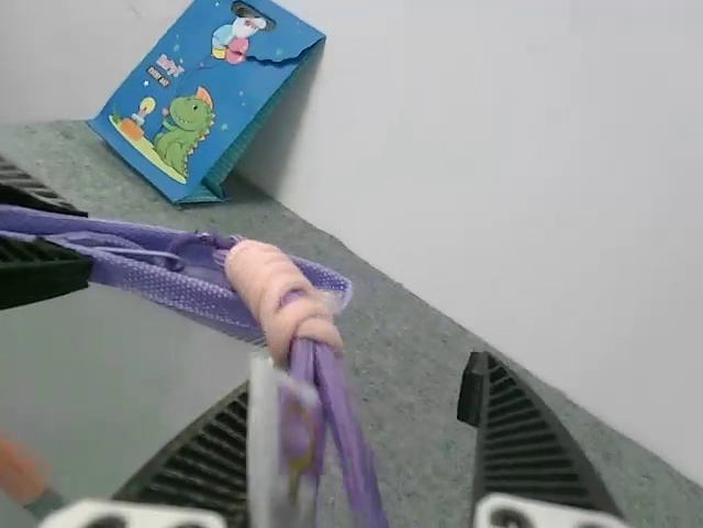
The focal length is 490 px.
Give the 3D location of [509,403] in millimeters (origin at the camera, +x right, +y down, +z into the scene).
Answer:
(31, 30, 106)

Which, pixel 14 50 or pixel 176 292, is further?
pixel 14 50

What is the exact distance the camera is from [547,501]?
77 mm

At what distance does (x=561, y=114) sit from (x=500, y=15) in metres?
0.11

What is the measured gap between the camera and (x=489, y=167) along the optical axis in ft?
1.69

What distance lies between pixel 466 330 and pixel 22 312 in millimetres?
424

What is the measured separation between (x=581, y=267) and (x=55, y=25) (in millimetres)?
915

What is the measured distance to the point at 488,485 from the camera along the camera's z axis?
83 mm

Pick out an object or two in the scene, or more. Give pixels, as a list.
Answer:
- strap [347, 432]

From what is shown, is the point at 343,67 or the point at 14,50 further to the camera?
the point at 14,50

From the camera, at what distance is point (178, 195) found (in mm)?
570

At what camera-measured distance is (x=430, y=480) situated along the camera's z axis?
14.72 inches

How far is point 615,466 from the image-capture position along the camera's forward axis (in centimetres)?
45.4

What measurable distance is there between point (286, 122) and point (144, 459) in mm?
451

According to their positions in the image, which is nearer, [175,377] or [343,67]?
[175,377]

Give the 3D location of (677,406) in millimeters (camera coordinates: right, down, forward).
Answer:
(294, 132, 464)

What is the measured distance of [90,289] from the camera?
1.374ft

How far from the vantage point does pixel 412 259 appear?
590mm
